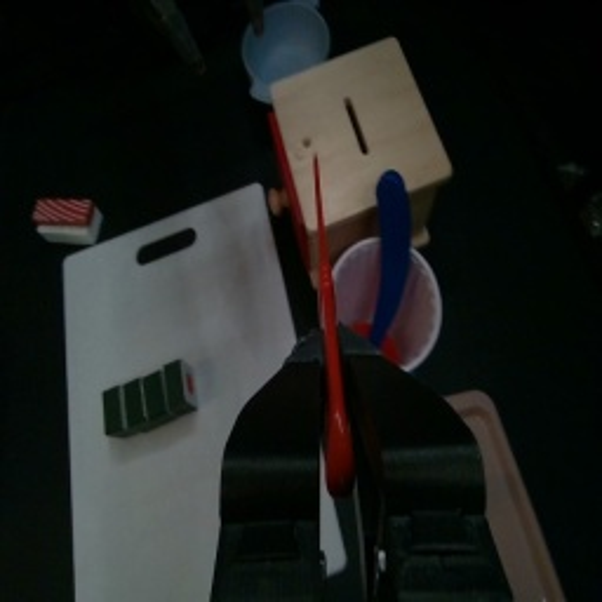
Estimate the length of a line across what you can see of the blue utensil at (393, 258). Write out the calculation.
Real size ≈ 2.4 cm
Edges: (381, 258), (409, 259)
Apparent size = sqrt((409 - 381)^2 + (259 - 258)^2) = 28 px
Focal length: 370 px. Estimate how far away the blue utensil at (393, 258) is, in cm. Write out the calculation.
Distance = focal length * real size / apparent size = 370 * 2.4 / 28 = 31.7 cm
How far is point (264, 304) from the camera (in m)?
0.45
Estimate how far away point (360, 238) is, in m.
0.39
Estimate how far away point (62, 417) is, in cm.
42.2
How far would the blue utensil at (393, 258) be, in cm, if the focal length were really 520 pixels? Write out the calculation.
Distance = focal length * real size / apparent size = 520 * 2.4 / 28 = 44.6 cm
